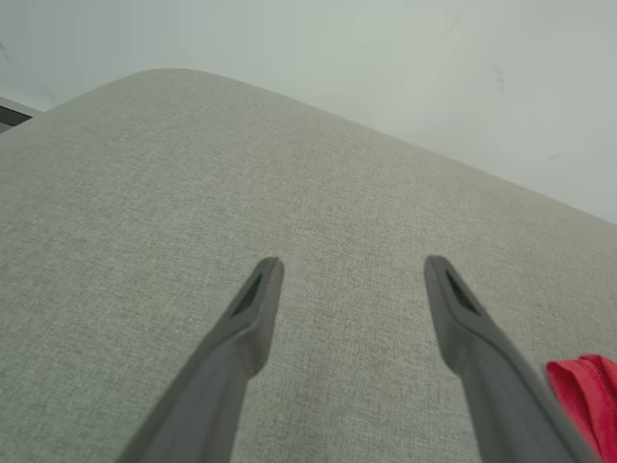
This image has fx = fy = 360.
Input: Quick one: depth of the surface at (171, 455), in centimetres? A rough figure will do. Leave out the unit.
Output: 6
Input: Checking: how far is the surface at (204, 378) from my camera right now, in centimetres? A rough figure will do. Leave out the unit.
Output: 7
Input: What's the camera's distance to the surface at (140, 377), in centimetres? A rough figure will do. Leave out the unit.
Output: 16
Input: the depth at the surface at (519, 73), in centimetres? A rough figure will do. Leave out the unit.
Output: 49
Input: I'd like the distance from the camera to the surface at (309, 285). Measure in centimetres. A rough figure will do. Leave out the unit.
Output: 21
